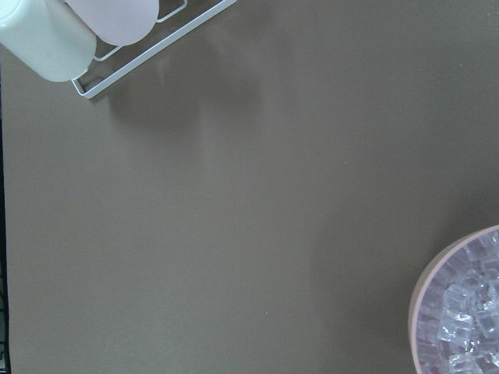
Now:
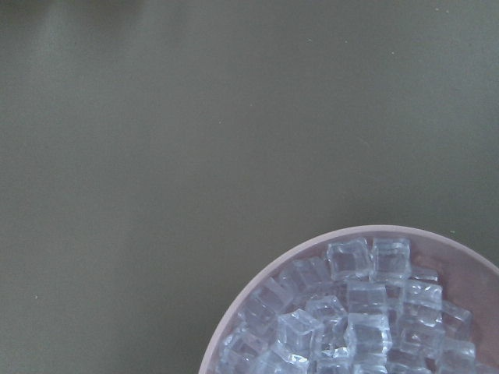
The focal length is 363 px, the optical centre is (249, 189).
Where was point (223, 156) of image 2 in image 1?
[356, 187]
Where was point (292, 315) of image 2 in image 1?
[450, 290]
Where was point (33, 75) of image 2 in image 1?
[209, 170]
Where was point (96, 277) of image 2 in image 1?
[298, 291]
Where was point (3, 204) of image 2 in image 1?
[223, 261]
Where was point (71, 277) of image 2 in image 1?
[283, 295]
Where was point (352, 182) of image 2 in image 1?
[457, 178]
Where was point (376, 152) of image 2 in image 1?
[470, 149]
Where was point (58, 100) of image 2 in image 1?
[232, 182]
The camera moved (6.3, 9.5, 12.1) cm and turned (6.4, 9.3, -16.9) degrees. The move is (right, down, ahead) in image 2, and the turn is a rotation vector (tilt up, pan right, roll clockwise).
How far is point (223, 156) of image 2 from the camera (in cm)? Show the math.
In image 1: (356, 187)
Lens distortion: small
Without the rotation = (356, 187) rotated by (-6.4, -9.3, 16.9) degrees = (286, 249)
Disparity in y = 249 - 156 = 93 px
Pixels from centre = 249 - 189 = 60 px
Depth = (focal length · move down - pixels from centre · move ahead) / disparity = (363 · 9.5 - 60 · 12.1) / 93 = (3448.5 - 726) / 93 = 2722.5 / 93 = 29.3 cm
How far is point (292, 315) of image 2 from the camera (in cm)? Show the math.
In image 1: (450, 290)
Lens distortion: small
Without the rotation = (450, 290) rotated by (-6.4, -9.3, 16.9) degrees = (345, 372)
Disparity in y = 372 - 315 = 57 px
Pixels from centre = 372 - 189 = 183 px
Depth = (focal length · move down - pixels from centre · move ahead) / disparity = (363 · 9.5 - 183 · 12.1) / 57 = (3448.5 - 2214.3) / 57 = 1234.2 / 57 = 21.7 cm
